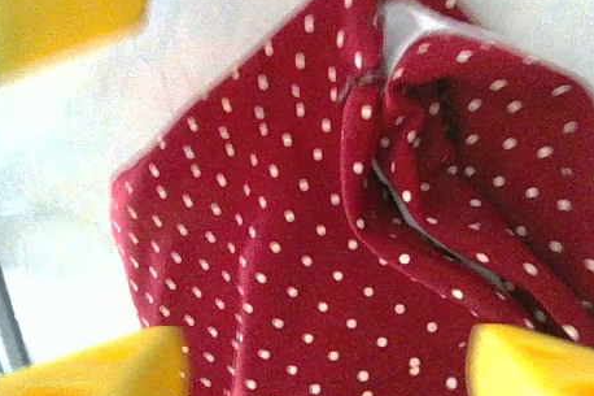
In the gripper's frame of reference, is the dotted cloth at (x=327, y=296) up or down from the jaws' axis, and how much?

Down 4.5 centimetres.

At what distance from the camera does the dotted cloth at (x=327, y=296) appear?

Roughly 17.3 centimetres.

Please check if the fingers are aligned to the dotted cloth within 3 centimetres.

nope

